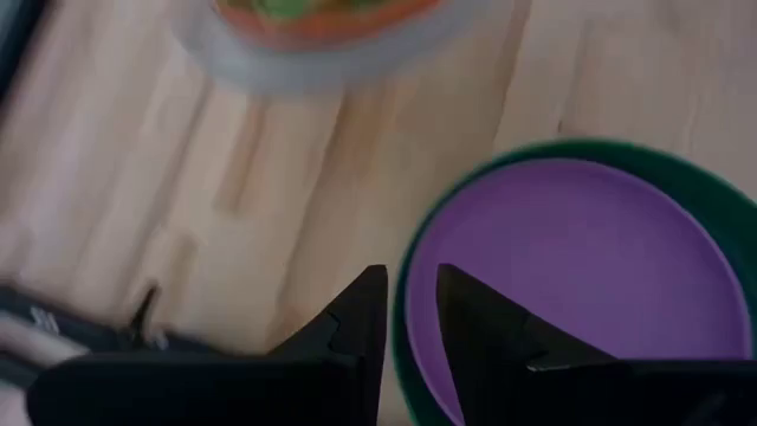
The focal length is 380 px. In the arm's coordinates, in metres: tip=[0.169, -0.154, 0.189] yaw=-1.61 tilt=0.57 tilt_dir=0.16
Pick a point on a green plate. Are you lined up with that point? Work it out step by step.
Green plate: pixel (700, 198)
Going straight down, the gripper lands at: (427, 293)
Error right in the image ≈ 0.181 m
Error up in the image ≈ 0.060 m
Image right, in the arm's axes = (cos(yaw), sin(yaw)) = (cos(-1.61), sin(-1.61)) = (-0.039, -0.999)
Image up, in the arm's axes = (-sin(yaw), cos(yaw)) = (0.999, -0.039)
Move = error right * image right + error up * image up = 0.181 * (-0.039, -0.999) + 0.060 * (0.999, -0.039) = (0.053, -0.183) m
Goal = tip + move = (0.169, -0.154) + (0.053, -0.183) = (0.222, -0.337) m
Distance to move = sqrt(0.053^2 + (-0.183)^2) = 0.191 m
Lined up (within 0.02 m)? 0.191 >= 0.02, so no
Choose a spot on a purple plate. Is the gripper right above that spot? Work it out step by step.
Purple plate: pixel (581, 272)
Going straight down, the gripper lands at: (427, 293)
Error right in the image ≈ 0.103 m
Error up in the image ≈ 0.012 m
Image right, in the arm's axes = (cos(yaw), sin(yaw)) = (cos(-1.61), sin(-1.61)) = (-0.039, -0.999)
Image up, in the arm's axes = (-sin(yaw), cos(yaw)) = (0.999, -0.039)
Move = error right * image right + error up * image up = 0.103 * (-0.039, -0.999) + 0.012 * (0.999, -0.039) = (0.008, -0.103) m
Goal = tip + move = (0.169, -0.154) + (0.008, -0.103) = (0.177, -0.257) m
Distance to move = sqrt(0.008^2 + (-0.103)^2) = 0.103 m
Lined up (within 0.02 m)? 0.103 >= 0.02, so no
